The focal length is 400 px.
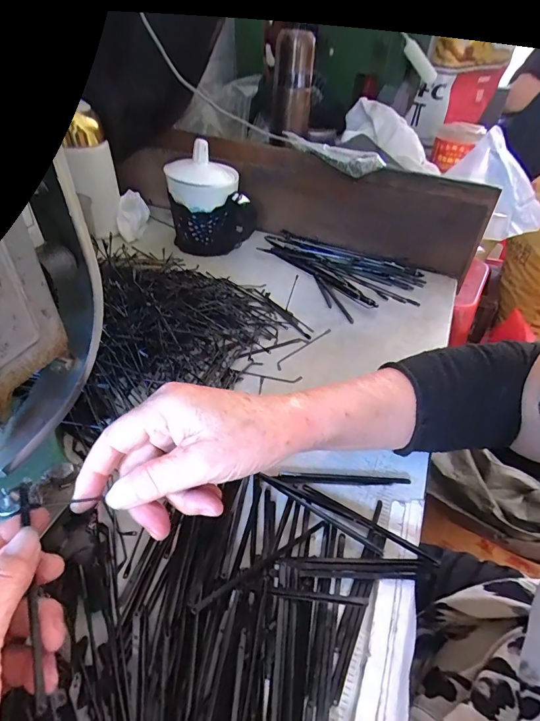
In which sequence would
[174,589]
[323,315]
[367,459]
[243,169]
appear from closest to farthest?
[174,589]
[367,459]
[323,315]
[243,169]

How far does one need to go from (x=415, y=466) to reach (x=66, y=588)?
0.251 meters

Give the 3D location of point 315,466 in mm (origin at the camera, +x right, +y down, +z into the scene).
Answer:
(35, 82, 306)

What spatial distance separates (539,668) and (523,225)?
540mm

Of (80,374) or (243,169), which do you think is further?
(243,169)

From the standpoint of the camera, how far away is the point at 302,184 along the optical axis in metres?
0.533

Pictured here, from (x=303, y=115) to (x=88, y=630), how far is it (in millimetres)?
694

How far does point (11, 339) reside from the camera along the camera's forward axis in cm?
14.8

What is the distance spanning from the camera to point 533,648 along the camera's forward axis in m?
0.214

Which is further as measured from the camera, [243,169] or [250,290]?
[243,169]

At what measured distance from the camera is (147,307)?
0.357 metres

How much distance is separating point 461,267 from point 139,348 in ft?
1.467

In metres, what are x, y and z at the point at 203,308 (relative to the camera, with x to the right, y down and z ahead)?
(-0.069, -0.053, 0.410)

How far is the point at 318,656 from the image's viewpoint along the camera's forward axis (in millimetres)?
221

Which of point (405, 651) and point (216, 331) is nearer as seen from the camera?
point (405, 651)

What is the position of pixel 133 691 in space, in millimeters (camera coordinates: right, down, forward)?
(-68, 166, 199)

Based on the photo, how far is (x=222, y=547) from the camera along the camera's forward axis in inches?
10.11

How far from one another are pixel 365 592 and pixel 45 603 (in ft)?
0.580

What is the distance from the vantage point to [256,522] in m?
0.272

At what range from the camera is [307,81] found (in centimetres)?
59.4

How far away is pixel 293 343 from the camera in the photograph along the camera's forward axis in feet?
1.356

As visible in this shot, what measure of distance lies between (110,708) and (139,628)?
0.034m

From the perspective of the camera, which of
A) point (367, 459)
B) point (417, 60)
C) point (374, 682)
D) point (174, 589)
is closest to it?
point (374, 682)
